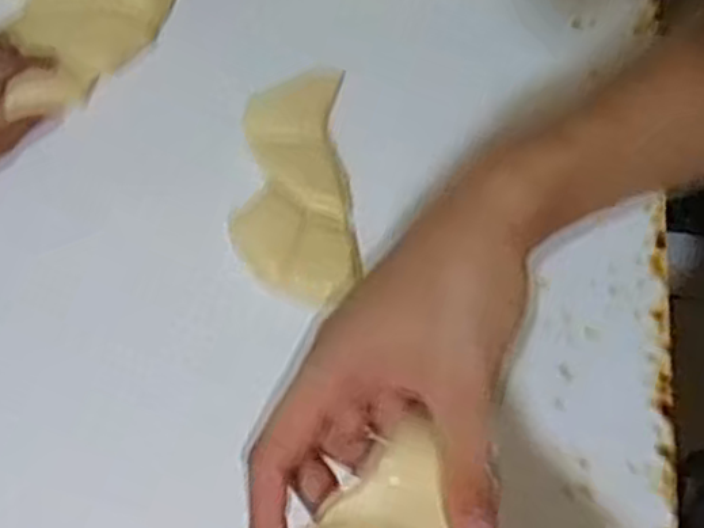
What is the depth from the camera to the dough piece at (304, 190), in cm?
62.3
